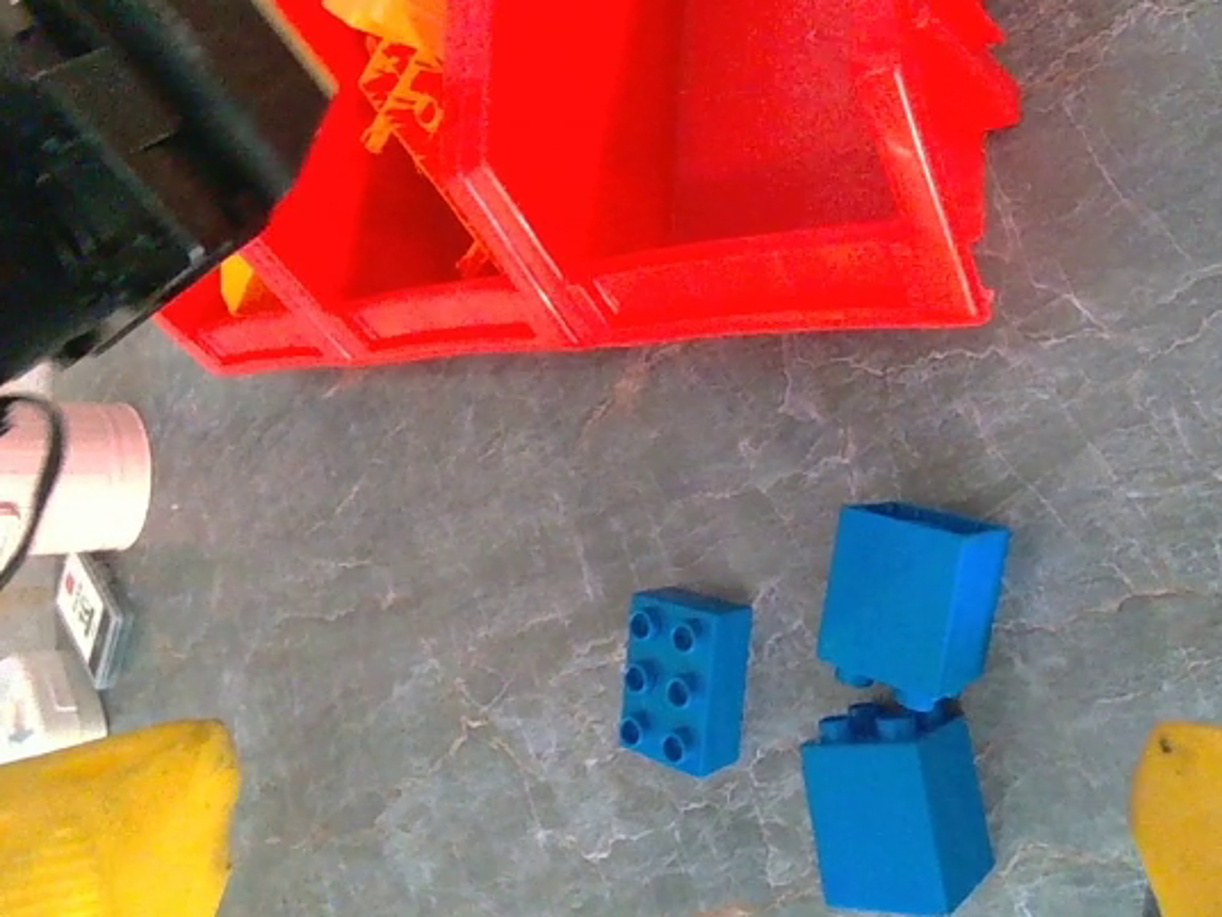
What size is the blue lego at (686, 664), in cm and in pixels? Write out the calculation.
True size ~ 5.0 cm
Endpoints: (676, 768), (693, 593)
Size in the image = sqrt((693 - 676)**2 + (768 - 593)**2) = 176 px
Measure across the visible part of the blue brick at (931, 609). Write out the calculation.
True size ~ 4.2 cm
Endpoints: (827, 589), (993, 622)
Size in the image = sqrt((993 - 827)**2 + (622 - 589)**2) = 169 px
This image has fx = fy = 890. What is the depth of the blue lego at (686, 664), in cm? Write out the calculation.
Depth = focal length * true size / size in the image = 890 * 5.0 / 176 = 25.3 cm
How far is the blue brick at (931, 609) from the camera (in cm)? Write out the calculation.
Depth = focal length * true size / size in the image = 890 * 4.2 / 169 = 22.1 cm
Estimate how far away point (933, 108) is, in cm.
18.4
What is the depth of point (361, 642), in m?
0.390
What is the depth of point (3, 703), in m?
0.562
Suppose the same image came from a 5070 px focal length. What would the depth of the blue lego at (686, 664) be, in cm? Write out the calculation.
Depth = focal length * true size / size in the image = 5070 * 5.0 / 176 = 144.0 cm
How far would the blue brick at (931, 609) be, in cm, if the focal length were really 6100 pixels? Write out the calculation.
Depth = focal length * true size / size in the image = 6100 * 4.2 / 169 = 151.6 cm
